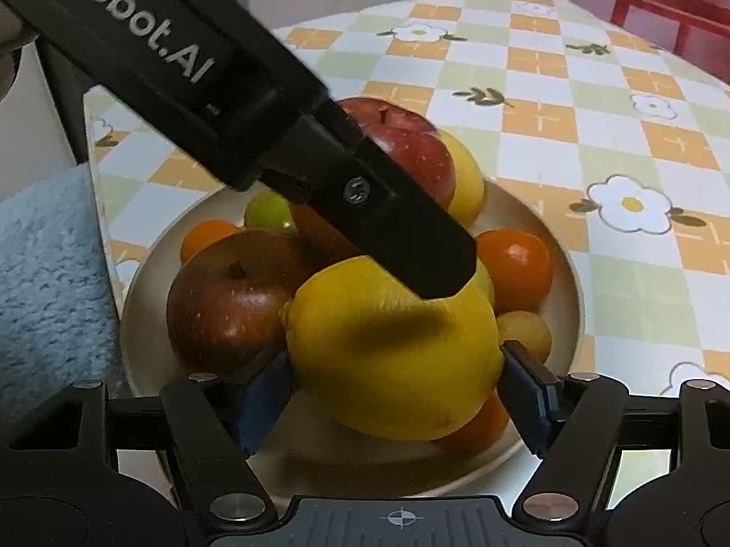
Question: Suppose the orange @ 520,264 is moved to where the apple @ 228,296 now sits. Which way does it go in the image, left or right?
A) right
B) left
Answer: B

Question: Compared with the right side of the image, does the left side show more or less of the apple?
A) less
B) more
Answer: B

Question: Seen by the camera, which item is not farther left, the orange @ 520,264 or the yellow fruit @ 398,367?
A) the yellow fruit
B) the orange
Answer: B

Question: When rendering a z-buffer whose values increase with distance from the camera, which has the larger value, the apple or the yellow fruit @ 398,367?
A) the yellow fruit
B) the apple
Answer: B

